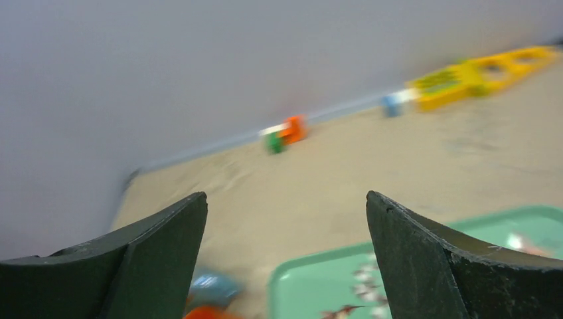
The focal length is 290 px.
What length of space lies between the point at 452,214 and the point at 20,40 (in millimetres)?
856

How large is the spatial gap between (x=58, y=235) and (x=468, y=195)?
0.938 m

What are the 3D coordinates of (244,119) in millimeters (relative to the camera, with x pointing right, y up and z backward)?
(-106, 109, -725)

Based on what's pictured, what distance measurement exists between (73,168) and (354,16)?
83.2 centimetres

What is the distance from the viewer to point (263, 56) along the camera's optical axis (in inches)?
22.59

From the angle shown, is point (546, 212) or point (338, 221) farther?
point (338, 221)

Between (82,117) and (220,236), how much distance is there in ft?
1.617

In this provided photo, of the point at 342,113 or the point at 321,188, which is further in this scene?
the point at 342,113

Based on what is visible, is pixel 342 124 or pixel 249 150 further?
pixel 249 150

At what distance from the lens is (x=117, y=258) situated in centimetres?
7.6

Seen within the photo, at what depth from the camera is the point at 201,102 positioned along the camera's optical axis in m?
0.684

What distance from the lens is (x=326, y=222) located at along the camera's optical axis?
0.527 meters

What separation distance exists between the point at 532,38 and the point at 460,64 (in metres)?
0.122

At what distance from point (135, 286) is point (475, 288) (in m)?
0.087

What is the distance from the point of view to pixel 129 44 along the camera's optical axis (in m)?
0.566

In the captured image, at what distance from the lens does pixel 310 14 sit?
1.646 feet

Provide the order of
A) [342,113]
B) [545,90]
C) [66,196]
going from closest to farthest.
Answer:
1. [545,90]
2. [342,113]
3. [66,196]

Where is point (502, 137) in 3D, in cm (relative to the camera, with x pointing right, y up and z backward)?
(35.5, 4.3, -46.9)

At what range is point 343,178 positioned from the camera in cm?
56.3

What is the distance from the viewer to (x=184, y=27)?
531 mm

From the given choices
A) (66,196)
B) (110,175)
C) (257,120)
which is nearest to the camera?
(257,120)

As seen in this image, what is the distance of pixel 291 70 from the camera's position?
598mm

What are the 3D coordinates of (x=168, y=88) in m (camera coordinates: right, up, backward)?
(-0.268, 0.170, -0.653)
